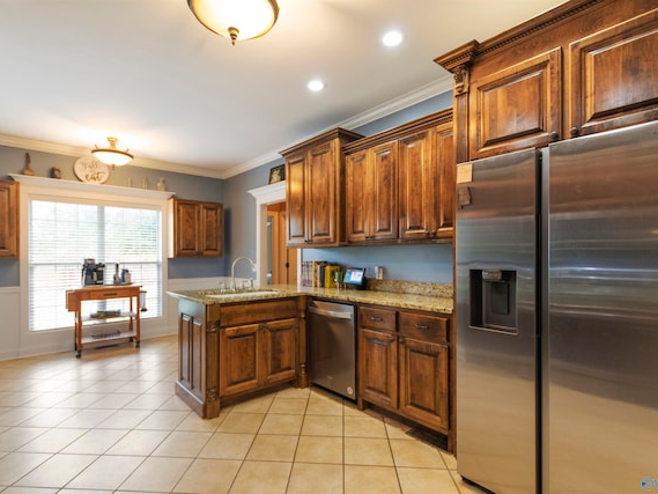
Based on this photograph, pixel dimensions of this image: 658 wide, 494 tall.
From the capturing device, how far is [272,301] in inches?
117

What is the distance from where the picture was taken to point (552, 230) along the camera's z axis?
1569mm

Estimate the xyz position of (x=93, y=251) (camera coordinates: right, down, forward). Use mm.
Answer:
(-3415, 67, 4680)

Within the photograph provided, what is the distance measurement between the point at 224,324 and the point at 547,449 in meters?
2.18

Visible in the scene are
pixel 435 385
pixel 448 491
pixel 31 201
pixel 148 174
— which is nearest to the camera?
pixel 448 491

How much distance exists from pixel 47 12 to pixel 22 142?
3.08 metres

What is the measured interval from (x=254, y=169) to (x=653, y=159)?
466cm

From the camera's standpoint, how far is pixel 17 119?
352 cm

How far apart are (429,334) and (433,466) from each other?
0.78 meters

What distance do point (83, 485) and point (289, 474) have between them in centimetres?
115

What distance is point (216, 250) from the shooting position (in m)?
5.48

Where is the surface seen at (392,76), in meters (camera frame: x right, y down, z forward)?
(0.53, -1.42, 2.80)

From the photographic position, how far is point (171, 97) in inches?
121

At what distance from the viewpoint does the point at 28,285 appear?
4175 mm

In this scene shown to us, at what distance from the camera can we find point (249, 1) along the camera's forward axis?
1.63m

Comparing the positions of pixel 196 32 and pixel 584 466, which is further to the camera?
pixel 196 32

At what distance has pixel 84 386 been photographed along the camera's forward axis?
3187mm

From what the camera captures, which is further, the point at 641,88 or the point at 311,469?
the point at 311,469

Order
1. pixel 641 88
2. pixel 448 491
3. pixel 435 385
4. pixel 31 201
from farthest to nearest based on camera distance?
pixel 31 201
pixel 435 385
pixel 448 491
pixel 641 88

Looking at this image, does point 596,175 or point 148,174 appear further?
point 148,174

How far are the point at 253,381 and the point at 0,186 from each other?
3.90 meters

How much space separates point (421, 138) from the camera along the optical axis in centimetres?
263

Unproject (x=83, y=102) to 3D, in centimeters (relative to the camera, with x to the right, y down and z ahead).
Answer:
(-238, -140, 313)
